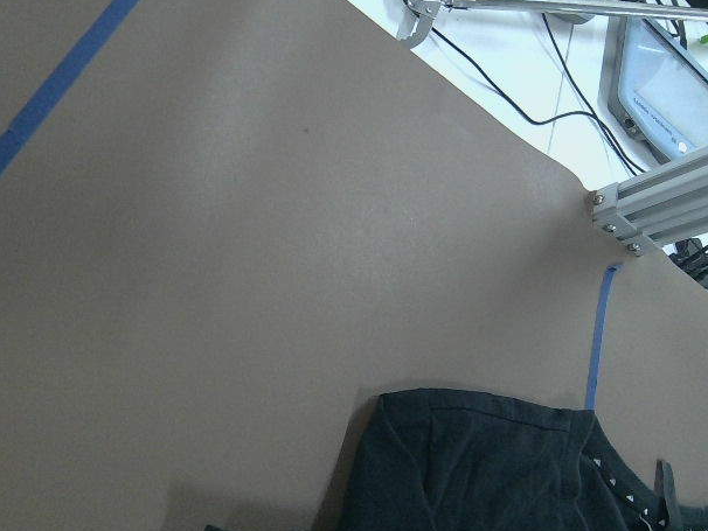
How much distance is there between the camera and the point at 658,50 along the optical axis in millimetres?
798

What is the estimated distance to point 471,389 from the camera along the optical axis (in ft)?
1.147

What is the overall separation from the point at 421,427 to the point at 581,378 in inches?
6.25

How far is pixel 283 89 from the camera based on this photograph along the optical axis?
336 mm

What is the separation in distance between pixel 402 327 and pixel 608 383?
194 millimetres

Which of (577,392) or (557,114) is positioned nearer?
(577,392)

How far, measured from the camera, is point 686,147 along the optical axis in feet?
2.450

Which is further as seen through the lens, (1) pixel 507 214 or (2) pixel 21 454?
(1) pixel 507 214

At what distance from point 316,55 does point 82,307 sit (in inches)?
8.47

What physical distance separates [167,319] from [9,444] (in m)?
0.081

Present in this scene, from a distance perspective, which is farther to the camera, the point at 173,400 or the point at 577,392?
the point at 577,392

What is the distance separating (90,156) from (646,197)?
38.5 cm

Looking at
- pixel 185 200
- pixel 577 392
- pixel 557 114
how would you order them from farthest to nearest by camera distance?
1. pixel 557 114
2. pixel 577 392
3. pixel 185 200

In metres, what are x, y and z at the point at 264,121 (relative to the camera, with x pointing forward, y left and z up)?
(0.323, 0.053, 0.085)

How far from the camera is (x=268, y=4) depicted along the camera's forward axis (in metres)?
0.347

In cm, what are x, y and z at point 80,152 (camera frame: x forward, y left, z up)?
(26.4, 13.3, 5.5)

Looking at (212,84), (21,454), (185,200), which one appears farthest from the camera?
(212,84)

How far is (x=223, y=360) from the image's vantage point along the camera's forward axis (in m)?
0.273

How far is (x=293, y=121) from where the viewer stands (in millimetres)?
333

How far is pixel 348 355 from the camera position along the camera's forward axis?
311mm

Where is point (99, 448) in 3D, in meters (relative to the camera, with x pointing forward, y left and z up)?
(0.235, 0.110, -0.080)

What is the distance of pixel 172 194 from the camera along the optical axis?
28.2 centimetres

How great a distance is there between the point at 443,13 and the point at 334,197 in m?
0.376
